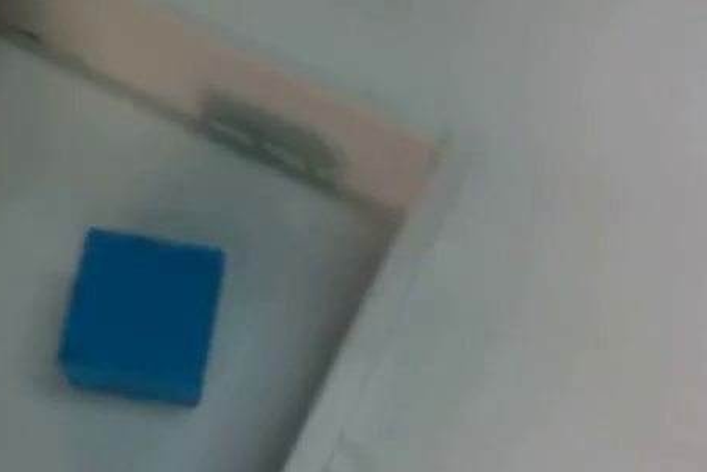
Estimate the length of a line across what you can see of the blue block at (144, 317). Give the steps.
Real size ≈ 5.0 cm
Endpoints: (68, 304), (213, 330)
Size in pixels = √((213 − 68)² + (330 − 304)²) = 147 px
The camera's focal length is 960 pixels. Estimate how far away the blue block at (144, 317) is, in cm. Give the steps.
Depth = focal length × real size ÷ size in pixels = 960 × 5.0 ÷ 147 = 32.7 cm
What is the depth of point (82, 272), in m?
0.329
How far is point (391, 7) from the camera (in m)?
0.413
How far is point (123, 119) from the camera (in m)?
0.413
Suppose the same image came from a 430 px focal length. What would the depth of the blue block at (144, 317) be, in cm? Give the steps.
Depth = focal length × real size ÷ size in pixels = 430 × 5.0 ÷ 147 = 14.6 cm
